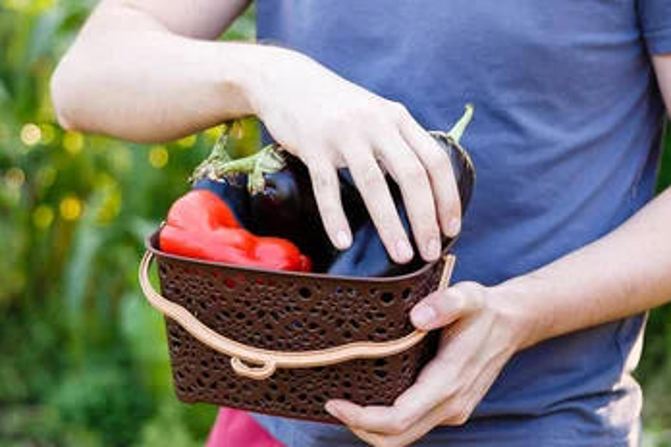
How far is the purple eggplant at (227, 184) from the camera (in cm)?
110.2
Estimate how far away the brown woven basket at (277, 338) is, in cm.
102.2
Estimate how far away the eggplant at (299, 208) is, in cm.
106.4
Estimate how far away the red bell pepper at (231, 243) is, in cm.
105.1
